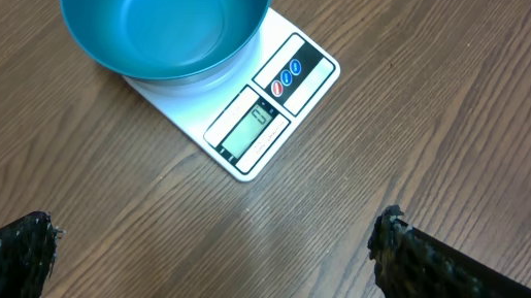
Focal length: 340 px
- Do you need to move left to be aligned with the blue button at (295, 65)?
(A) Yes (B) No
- (B)
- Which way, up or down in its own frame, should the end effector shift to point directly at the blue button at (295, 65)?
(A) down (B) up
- (A)
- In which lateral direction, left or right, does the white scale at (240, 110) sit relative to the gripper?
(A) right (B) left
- (A)
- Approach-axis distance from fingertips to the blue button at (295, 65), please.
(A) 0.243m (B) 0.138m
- (A)
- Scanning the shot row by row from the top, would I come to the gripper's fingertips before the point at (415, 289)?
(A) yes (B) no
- (A)
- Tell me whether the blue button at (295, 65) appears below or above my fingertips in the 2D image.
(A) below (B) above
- (B)
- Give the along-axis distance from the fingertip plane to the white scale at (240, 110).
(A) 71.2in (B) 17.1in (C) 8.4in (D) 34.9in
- (C)
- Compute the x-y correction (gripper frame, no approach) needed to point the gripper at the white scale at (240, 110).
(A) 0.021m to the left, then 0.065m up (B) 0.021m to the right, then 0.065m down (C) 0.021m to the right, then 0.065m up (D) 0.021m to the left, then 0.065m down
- (B)
